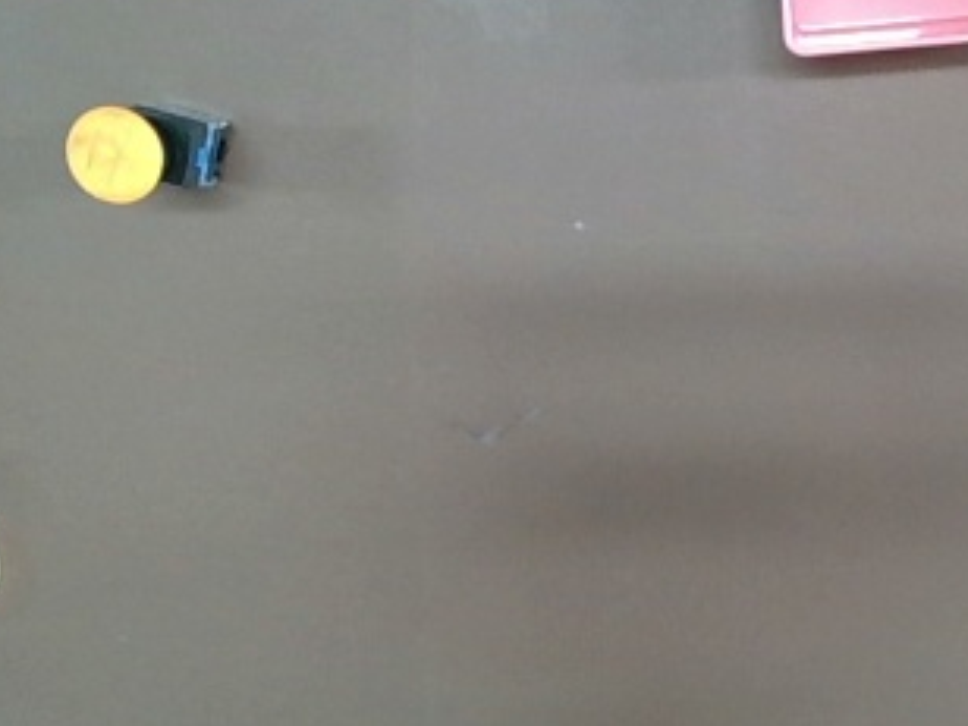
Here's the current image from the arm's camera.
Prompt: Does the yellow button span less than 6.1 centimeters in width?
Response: yes

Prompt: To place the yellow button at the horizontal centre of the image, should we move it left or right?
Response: right

